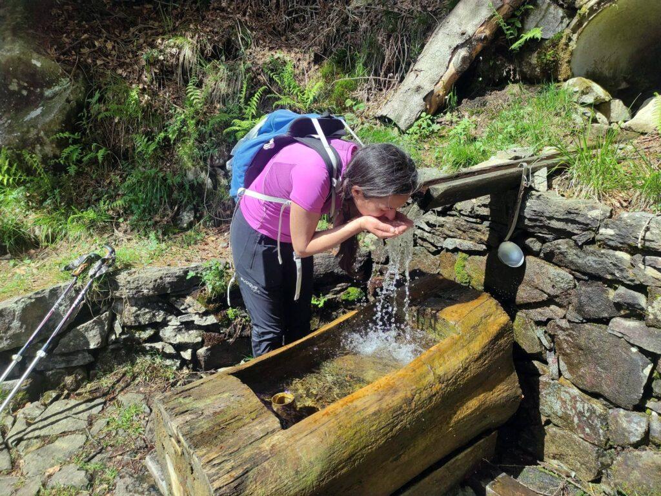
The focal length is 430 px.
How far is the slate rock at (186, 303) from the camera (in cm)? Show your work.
Edges: (170, 299), (206, 309)
Physical size: about 32.0 cm
Size in pixels = sqrt((206 - 170)^2 + (309 - 299)^2) = 37 px
Depth = focal length * physical size / size in pixels = 430 * 32.0 / 37 = 371.9 cm
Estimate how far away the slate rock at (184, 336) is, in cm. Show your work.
Edges: (158, 334), (203, 337)
Physical size: about 37.5 cm
Size in pixels = sqrt((203 - 158)^2 + (337 - 334)^2) = 45 px
Depth = focal length * physical size / size in pixels = 430 * 37.5 / 45 = 358.3 cm
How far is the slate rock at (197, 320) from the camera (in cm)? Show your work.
Edges: (176, 319), (218, 320)
Physical size: about 35.7 cm
Size in pixels = sqrt((218 - 176)^2 + (320 - 319)^2) = 42 px
Depth = focal length * physical size / size in pixels = 430 * 35.7 / 42 = 365.5 cm
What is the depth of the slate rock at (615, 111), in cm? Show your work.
Edges: (596, 109), (631, 117)
Physical size: about 31.2 cm
Size in pixels = sqrt((631 - 596)^2 + (117 - 109)^2) = 36 px
Depth = focal length * physical size / size in pixels = 430 * 31.2 / 36 = 372.7 cm
